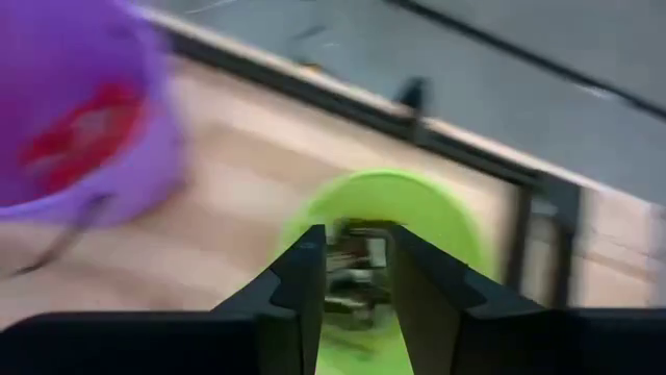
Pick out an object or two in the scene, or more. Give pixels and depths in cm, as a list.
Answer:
- green bucket (390, 203): 28.7 cm

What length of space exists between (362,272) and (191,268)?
158 millimetres

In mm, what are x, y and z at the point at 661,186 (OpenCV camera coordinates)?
(1459, 6, 1484)

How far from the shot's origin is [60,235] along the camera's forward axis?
303 mm

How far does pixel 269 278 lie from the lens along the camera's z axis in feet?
0.23

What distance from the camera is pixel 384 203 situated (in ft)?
0.95

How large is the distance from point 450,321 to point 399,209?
22.8cm

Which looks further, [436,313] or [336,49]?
[336,49]

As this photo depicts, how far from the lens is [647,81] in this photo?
164.7cm

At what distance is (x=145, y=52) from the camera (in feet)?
0.73

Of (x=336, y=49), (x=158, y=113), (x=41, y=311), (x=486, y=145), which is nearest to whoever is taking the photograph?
(x=158, y=113)

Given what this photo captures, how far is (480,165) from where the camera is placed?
37.6cm

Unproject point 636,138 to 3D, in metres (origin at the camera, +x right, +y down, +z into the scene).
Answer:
(1.400, -0.218, 1.538)

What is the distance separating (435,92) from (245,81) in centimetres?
121.4

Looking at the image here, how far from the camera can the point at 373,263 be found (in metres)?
0.31

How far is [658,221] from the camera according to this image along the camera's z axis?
40.8 centimetres

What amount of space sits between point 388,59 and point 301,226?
1341 mm

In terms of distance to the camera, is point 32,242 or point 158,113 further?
point 32,242
